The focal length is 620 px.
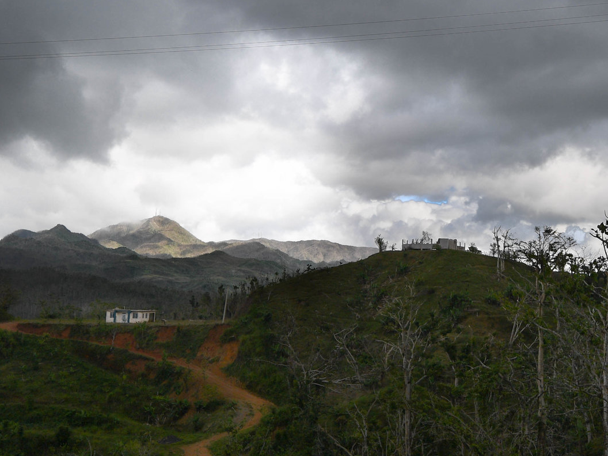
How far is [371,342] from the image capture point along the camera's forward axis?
148 feet

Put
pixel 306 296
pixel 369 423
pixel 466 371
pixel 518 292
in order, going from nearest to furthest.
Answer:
pixel 518 292 < pixel 466 371 < pixel 369 423 < pixel 306 296

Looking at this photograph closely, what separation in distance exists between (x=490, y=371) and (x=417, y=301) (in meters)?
35.6

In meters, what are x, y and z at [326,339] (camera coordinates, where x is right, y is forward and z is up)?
(2.28, 51.36, -9.08)

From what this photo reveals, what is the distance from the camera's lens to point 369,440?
27.9 m

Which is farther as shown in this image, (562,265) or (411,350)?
(411,350)

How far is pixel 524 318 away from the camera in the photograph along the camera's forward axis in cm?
1516

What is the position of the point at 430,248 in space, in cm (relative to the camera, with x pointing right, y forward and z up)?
(1652, 7701, -273)

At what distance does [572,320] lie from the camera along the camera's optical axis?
1443 centimetres

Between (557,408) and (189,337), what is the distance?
51.9m

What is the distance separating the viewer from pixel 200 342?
65241 mm

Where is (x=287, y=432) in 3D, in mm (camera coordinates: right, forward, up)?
(-520, 33742, -10665)

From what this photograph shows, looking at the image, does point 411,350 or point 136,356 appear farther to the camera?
point 136,356

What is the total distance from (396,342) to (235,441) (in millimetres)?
12299

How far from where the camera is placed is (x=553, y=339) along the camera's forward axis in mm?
19358

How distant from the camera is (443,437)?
22.9 metres

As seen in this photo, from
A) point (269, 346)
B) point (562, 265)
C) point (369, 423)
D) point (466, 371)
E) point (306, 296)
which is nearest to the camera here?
point (562, 265)

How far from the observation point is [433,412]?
72.1 ft

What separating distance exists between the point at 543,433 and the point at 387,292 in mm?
48689

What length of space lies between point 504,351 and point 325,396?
15458 mm

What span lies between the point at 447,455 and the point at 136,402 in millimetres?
28484

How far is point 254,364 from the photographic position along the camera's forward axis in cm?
5438
